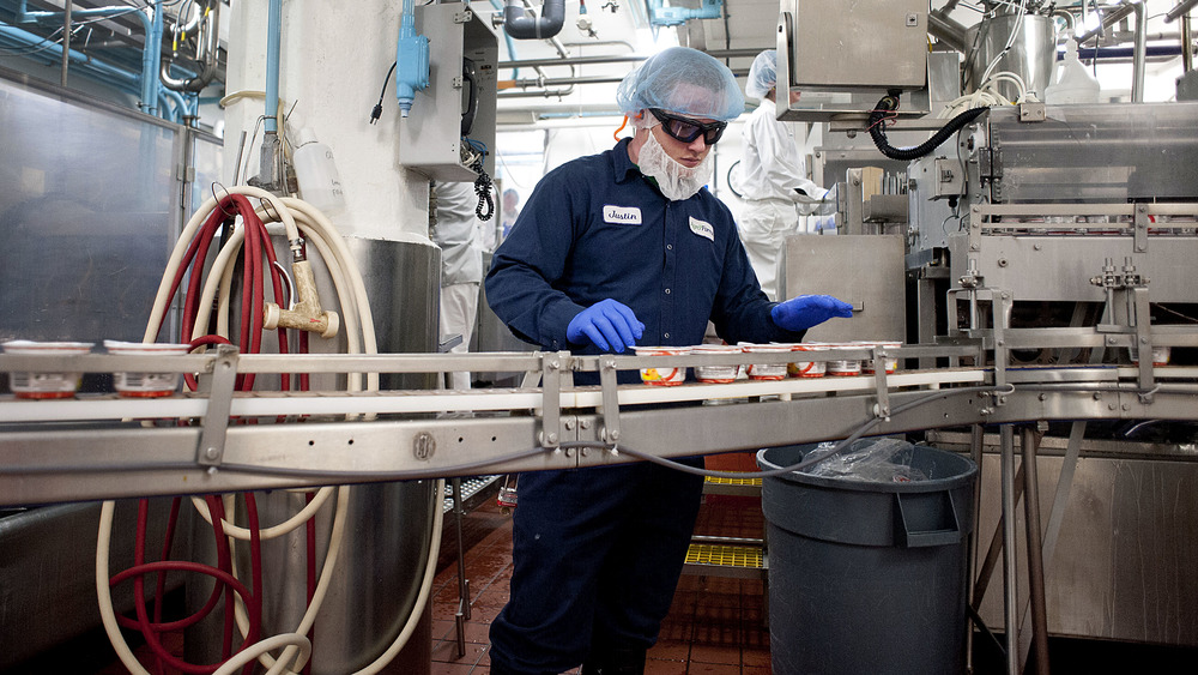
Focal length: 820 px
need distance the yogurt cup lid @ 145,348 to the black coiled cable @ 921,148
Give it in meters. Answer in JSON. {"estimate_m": 1.66}
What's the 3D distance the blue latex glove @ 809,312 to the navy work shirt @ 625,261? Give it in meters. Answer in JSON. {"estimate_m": 0.37}
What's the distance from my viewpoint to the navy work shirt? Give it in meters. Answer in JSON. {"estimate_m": 1.64}
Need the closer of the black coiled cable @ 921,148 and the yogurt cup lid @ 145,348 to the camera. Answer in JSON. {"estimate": "yogurt cup lid"}
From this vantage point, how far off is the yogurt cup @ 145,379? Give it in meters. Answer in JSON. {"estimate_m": 0.94}
